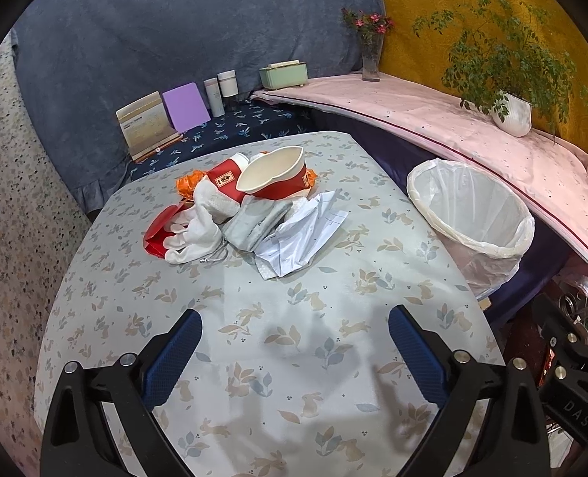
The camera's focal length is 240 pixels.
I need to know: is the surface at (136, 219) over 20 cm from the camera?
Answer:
yep
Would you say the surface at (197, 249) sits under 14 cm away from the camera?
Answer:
nope
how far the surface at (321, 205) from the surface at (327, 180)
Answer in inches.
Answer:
6 in
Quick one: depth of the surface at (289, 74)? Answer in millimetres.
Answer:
841 mm
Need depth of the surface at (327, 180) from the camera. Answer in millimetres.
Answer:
387 mm
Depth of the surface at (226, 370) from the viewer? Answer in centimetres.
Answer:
19 cm
